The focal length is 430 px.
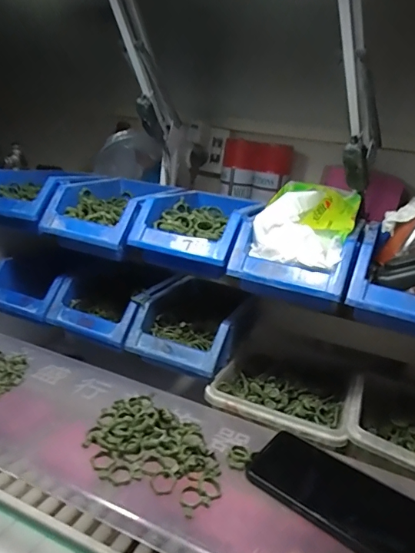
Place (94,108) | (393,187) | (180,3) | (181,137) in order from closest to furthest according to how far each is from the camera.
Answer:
1. (180,3)
2. (393,187)
3. (181,137)
4. (94,108)

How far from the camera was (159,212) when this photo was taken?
0.535m

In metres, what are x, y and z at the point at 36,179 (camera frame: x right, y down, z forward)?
(-0.256, -0.146, 0.644)

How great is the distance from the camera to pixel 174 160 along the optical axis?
0.697 metres

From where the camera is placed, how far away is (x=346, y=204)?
0.529m

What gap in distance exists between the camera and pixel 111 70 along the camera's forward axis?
33.69 inches

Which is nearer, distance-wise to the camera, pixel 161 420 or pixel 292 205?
pixel 161 420

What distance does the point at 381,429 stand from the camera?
0.518 m

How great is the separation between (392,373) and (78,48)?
0.733m

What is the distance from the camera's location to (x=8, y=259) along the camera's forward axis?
65.0 centimetres

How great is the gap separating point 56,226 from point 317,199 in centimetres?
32.5

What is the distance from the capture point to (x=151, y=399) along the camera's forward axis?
48.5 centimetres

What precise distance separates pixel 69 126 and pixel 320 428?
0.784 m

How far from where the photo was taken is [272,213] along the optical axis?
1.568ft

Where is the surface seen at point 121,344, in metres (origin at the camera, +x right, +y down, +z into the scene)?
(-0.110, 0.087, 0.550)

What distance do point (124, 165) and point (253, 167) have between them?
24.8 centimetres

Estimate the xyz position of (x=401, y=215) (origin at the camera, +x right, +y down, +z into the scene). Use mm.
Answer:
(219, -69, 485)

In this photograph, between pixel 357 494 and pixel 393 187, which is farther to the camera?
pixel 393 187

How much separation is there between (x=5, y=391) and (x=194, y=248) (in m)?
0.262

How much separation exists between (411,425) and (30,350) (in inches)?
19.04

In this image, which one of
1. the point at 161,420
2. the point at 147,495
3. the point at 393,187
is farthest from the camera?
the point at 393,187

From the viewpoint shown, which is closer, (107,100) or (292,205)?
(292,205)

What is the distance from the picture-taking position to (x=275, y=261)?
46.4cm
